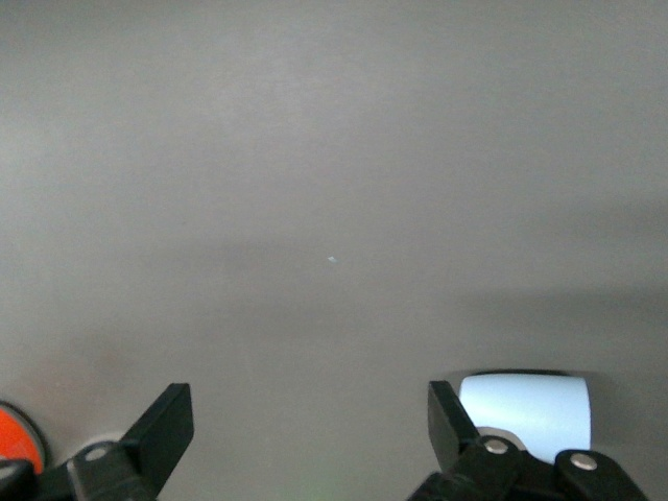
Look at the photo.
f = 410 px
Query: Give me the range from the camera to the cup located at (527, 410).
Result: approximately 36.8 centimetres
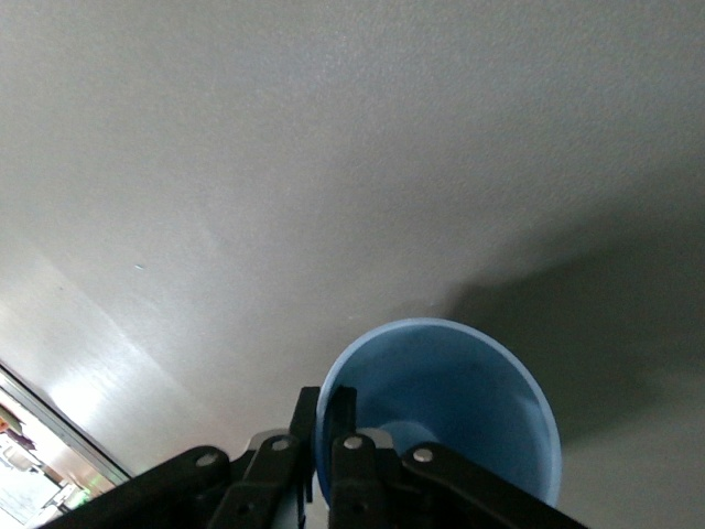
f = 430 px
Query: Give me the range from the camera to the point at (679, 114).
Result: approximately 10.4 centimetres
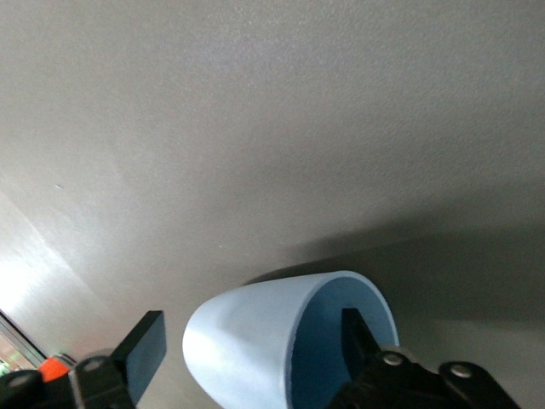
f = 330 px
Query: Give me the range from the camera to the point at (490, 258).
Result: approximately 12.7 centimetres
